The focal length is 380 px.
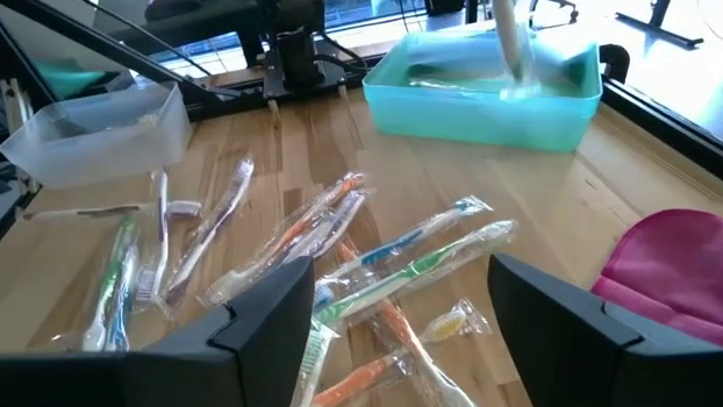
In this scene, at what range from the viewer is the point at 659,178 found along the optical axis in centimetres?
34.9

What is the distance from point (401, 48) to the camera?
54.6cm

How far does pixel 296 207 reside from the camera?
1.290ft

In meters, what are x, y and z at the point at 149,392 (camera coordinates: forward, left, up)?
(0.039, 0.022, -0.019)

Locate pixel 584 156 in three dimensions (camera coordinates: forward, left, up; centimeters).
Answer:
(38.9, -23.6, 5.0)

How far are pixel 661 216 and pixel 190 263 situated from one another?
40.9cm

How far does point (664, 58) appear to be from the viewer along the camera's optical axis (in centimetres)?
220.8

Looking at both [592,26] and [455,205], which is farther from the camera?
[592,26]

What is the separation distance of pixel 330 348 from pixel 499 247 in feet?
0.527

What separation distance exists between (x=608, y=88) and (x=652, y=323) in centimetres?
49.4

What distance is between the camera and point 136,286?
330 millimetres

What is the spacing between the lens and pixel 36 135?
482 millimetres

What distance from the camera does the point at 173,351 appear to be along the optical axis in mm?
56

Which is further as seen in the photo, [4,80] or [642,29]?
[642,29]

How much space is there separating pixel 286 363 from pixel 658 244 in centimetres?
32.5

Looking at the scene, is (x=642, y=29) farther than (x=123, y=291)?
Yes

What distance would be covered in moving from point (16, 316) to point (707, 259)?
0.560 meters

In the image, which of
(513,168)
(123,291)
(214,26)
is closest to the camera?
(123,291)

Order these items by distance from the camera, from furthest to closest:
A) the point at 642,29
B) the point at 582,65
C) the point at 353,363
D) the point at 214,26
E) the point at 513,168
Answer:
the point at 642,29, the point at 214,26, the point at 582,65, the point at 513,168, the point at 353,363

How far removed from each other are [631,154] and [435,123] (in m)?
0.208

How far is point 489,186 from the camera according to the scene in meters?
0.375

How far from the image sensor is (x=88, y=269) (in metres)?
0.366

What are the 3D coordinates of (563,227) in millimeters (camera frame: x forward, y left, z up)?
(323, -177, -21)
